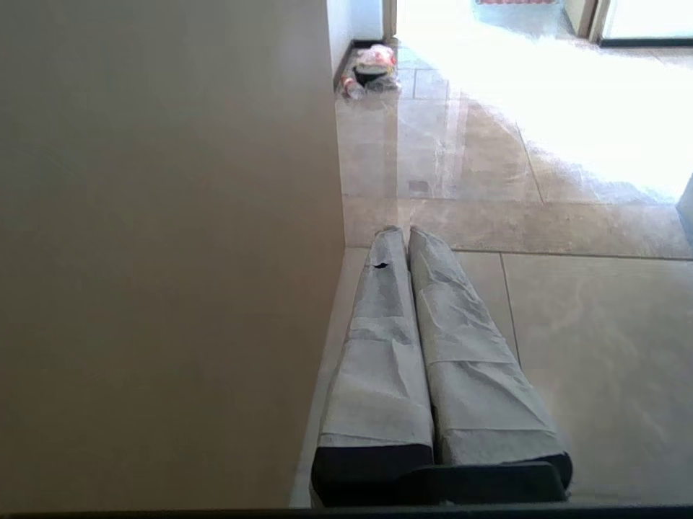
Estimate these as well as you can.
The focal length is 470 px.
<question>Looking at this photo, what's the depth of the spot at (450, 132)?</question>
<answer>around 176.3 cm</answer>
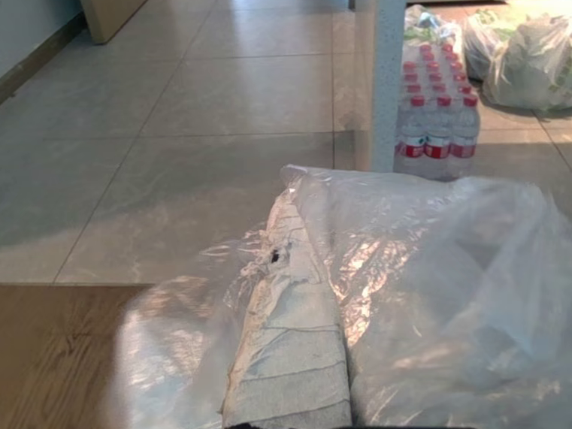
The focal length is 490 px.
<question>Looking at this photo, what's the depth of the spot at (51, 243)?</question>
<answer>around 114.5 cm</answer>
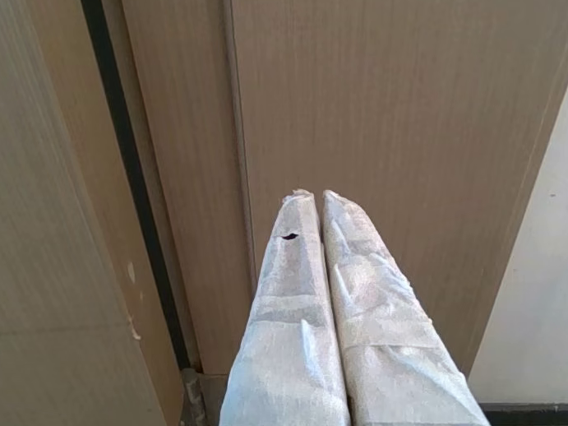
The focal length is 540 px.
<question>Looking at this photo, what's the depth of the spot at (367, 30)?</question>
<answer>around 30.4 cm</answer>
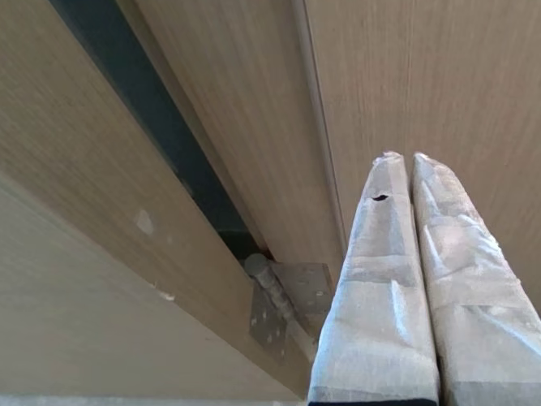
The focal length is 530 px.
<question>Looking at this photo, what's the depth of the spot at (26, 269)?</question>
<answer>around 26.3 cm</answer>
